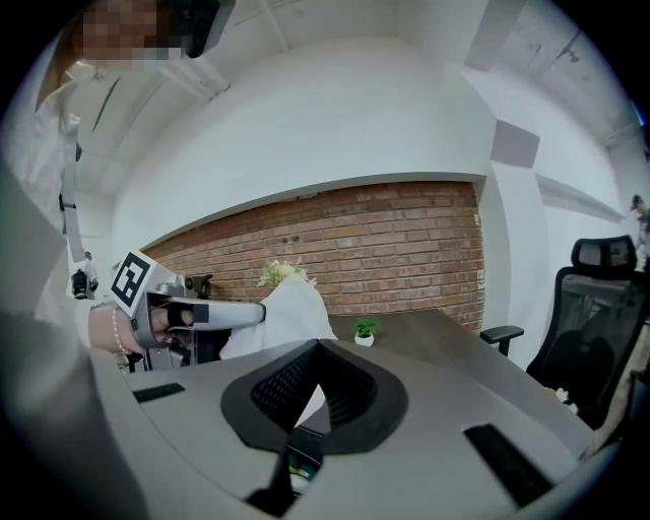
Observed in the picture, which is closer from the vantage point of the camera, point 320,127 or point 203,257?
point 320,127

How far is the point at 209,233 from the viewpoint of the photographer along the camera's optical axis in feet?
3.161

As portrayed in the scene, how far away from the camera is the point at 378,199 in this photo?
28.95 inches

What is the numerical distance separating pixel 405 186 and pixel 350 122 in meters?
0.440

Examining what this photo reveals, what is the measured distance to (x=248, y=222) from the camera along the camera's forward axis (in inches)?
35.00

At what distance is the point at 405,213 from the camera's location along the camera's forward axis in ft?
2.330

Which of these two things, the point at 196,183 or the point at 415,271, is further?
the point at 196,183

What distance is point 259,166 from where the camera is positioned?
71.7 cm

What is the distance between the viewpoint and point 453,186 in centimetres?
64.1

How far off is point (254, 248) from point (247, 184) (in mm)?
374

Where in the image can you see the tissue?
(289, 305)

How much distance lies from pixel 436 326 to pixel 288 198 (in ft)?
3.108

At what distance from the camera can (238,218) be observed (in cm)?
90.4

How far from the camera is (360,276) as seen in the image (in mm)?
768

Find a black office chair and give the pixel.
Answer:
(599, 314)

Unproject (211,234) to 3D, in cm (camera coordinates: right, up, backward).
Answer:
(-81.3, 21.2, -95.9)

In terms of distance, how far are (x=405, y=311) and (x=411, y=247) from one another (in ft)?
1.085

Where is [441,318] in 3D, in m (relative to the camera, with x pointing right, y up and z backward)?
(0.527, -0.247, -0.564)
